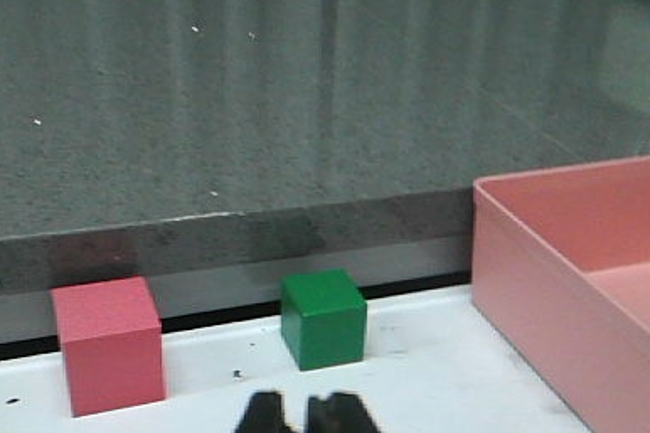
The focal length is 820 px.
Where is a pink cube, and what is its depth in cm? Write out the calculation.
Pixel: (108, 319)
Edges: (101, 282), (123, 407)
Span in pixels = sqrt((123 - 101)**2 + (407 - 282)**2) = 127 px
True span ~ 8.2 cm
Depth = focal length * true span / span in pixels = 820 * 8.2 / 127 = 52.9 cm
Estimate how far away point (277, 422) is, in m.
0.110
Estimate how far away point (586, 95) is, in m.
0.815
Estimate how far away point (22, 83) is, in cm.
75.8
